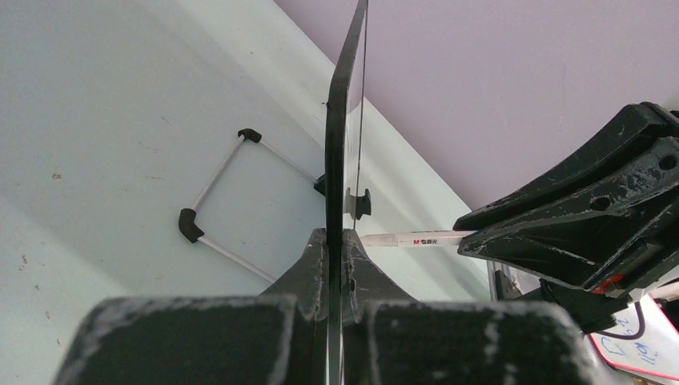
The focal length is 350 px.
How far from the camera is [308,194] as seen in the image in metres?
0.38

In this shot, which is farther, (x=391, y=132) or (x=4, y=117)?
(x=391, y=132)

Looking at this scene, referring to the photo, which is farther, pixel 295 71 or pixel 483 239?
pixel 295 71

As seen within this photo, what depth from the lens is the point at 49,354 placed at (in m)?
0.16

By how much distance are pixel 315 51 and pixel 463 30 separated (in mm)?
283

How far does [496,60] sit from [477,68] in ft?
0.12

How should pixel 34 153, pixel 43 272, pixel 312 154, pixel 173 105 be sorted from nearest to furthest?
pixel 43 272
pixel 34 153
pixel 173 105
pixel 312 154

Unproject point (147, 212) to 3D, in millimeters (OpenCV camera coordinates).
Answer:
(-135, 14, 238)

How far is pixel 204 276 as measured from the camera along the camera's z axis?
0.24 meters

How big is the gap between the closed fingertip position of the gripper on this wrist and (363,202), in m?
0.26

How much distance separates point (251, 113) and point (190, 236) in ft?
0.63

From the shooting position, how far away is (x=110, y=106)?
0.879 ft

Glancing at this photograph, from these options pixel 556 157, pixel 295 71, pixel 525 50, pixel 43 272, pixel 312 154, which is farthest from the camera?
pixel 556 157

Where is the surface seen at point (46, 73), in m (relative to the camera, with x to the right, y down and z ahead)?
(-0.215, -0.086, 0.247)

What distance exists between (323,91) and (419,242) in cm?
41.9

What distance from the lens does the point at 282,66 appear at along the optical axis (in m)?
0.53

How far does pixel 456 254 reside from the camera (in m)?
0.56

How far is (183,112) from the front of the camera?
320 mm

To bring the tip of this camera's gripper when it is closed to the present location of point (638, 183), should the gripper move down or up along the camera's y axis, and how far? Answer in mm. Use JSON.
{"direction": "up", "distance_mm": 24}

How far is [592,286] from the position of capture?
21.1 cm

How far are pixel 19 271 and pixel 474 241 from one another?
0.25 meters

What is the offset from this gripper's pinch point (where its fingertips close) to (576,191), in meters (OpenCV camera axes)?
(0.139, -0.020, 0.052)

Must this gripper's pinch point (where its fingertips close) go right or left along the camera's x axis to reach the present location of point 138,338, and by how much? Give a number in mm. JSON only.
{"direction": "left", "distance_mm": 17}

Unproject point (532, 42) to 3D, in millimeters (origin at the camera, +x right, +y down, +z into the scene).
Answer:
(348, -276, 625)

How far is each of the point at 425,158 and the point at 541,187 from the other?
0.57 meters

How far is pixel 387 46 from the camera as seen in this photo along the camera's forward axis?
0.70 metres

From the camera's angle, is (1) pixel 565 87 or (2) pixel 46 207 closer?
(2) pixel 46 207
